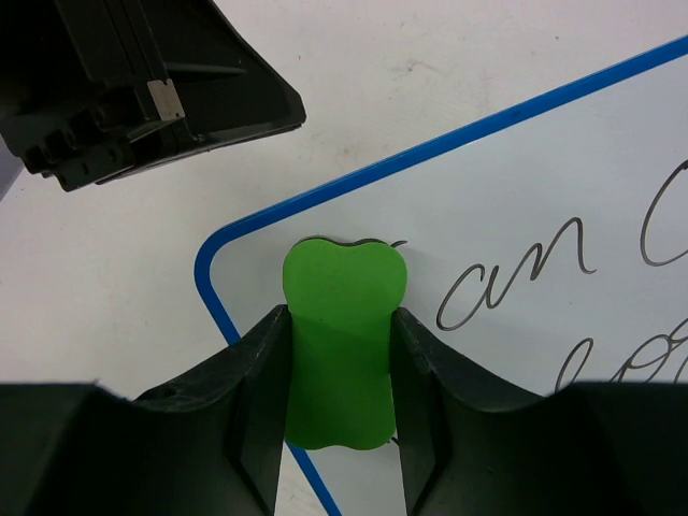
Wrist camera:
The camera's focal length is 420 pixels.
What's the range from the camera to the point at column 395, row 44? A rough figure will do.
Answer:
344 mm.
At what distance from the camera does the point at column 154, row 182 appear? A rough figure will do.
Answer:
355 mm.
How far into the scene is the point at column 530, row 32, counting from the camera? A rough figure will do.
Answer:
323 mm.
